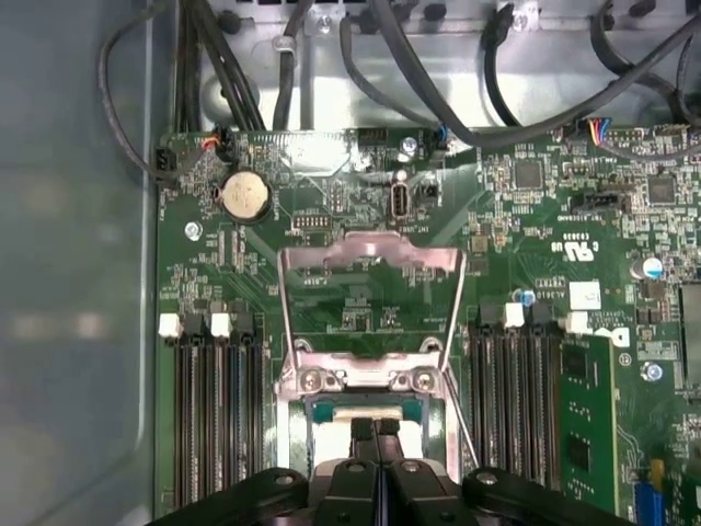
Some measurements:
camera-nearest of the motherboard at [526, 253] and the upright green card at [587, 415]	the upright green card
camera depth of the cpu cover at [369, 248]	18.4 cm
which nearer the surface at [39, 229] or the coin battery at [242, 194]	the surface at [39, 229]
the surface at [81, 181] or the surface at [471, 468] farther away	the surface at [471, 468]
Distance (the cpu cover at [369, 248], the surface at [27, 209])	11.7 cm
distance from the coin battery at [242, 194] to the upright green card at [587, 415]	16.0 cm
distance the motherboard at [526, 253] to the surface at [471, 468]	9.3 cm
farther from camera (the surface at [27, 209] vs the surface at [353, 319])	the surface at [353, 319]
